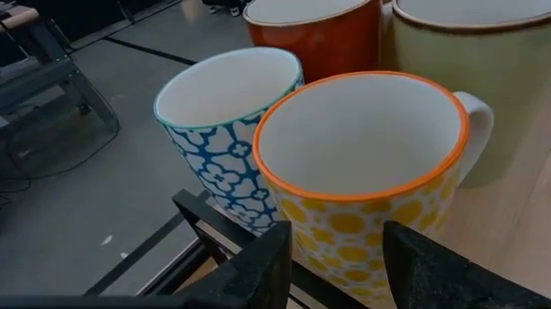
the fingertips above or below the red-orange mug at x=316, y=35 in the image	below
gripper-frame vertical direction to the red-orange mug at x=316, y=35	up
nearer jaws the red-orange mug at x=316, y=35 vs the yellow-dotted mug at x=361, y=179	the yellow-dotted mug
